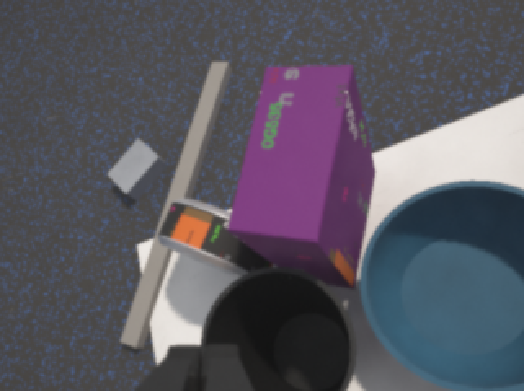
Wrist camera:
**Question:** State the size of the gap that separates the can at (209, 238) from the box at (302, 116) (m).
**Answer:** 0.005

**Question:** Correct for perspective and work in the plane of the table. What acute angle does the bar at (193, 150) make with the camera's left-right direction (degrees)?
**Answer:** 74

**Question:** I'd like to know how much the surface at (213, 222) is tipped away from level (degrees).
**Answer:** 17

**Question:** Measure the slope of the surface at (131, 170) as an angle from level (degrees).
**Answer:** 1

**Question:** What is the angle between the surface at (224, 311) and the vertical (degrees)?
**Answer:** 9

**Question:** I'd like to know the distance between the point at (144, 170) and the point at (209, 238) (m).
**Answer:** 0.149

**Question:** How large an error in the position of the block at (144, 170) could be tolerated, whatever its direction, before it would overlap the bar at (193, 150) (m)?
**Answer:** 0.017

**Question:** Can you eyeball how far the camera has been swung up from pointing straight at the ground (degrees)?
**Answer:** 28

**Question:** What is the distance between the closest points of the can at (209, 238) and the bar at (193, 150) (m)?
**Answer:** 0.027

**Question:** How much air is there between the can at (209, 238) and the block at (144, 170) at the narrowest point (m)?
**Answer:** 0.075

